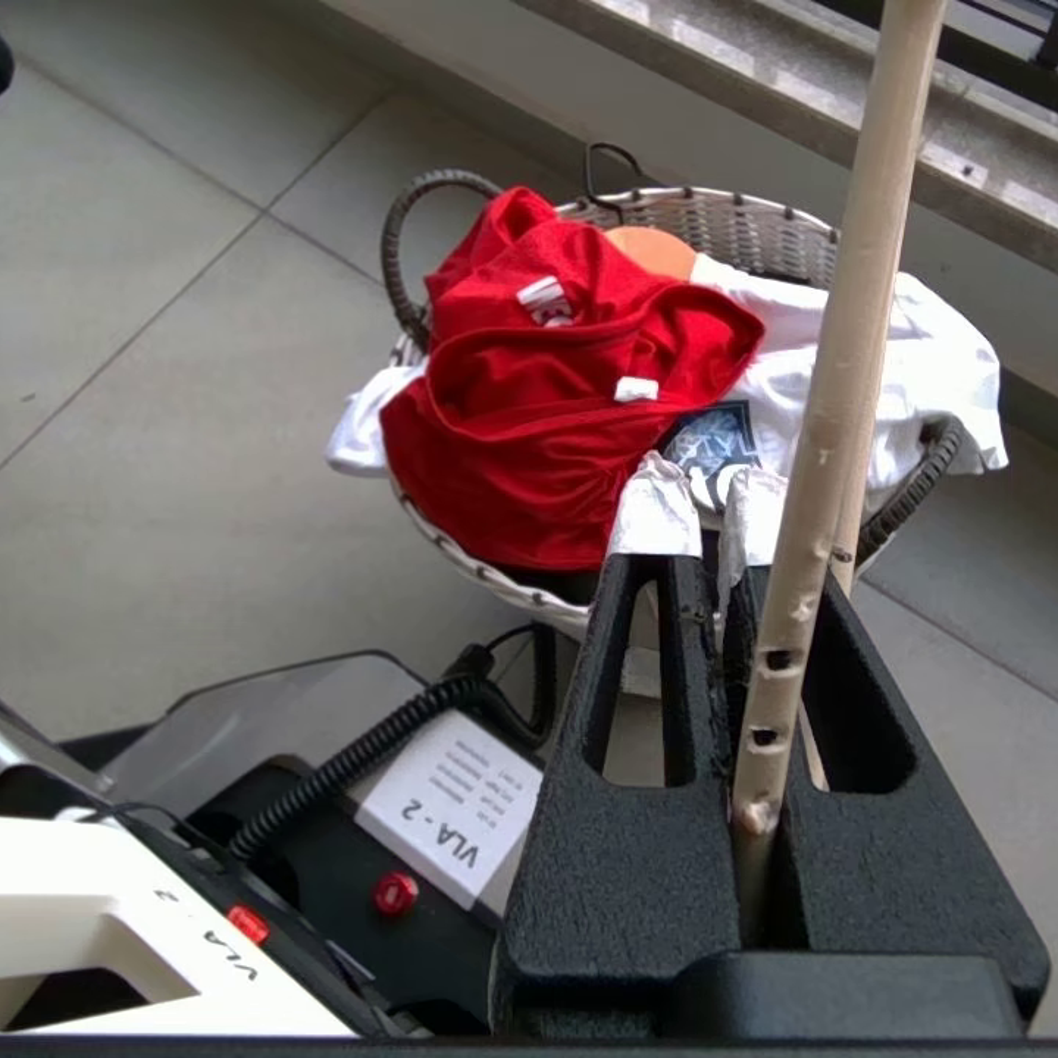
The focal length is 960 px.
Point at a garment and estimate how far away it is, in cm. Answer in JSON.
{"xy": [528, 420], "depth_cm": 57.6}
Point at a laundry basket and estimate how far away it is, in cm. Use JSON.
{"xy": [744, 229], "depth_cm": 72.6}
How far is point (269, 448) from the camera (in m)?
1.041
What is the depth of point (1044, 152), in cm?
78.9
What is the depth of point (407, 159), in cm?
118.5
